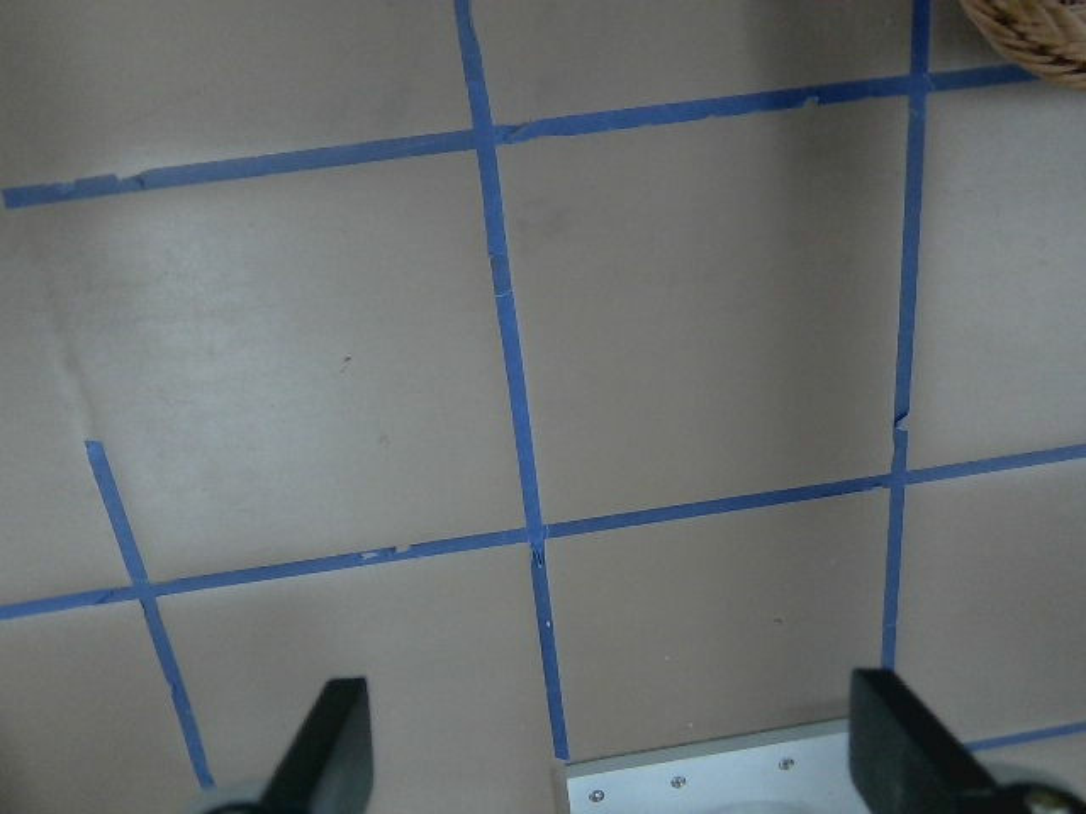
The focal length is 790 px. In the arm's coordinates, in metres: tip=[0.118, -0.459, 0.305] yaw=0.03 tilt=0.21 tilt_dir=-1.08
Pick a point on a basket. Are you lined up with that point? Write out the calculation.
Basket: at (1039, 34)
Spot straight below the gripper: (519, 358)
Offset right in the picture ≈ 0.234 m
Offset up in the picture ≈ 0.157 m
Picture right, in the arm's axes = (cos(yaw), sin(yaw)) = (cos(0.03), sin(0.03)) = (1.000, 0.030)
Picture up, in the arm's axes = (-sin(yaw), cos(yaw)) = (-0.030, 1.000)
Move = offset right · picture right + offset up · picture up = 0.234 · (1.000, 0.030) + 0.157 · (-0.030, 1.000) = (0.229, 0.164) m
Goal = tip + move = (0.118, -0.459) + (0.229, 0.164) = (0.347, -0.295) m
Distance to move = √(0.229² + 0.164²) = 0.282 m
Lined up (within 0.02 m)? 0.282 ≥ 0.02, so no
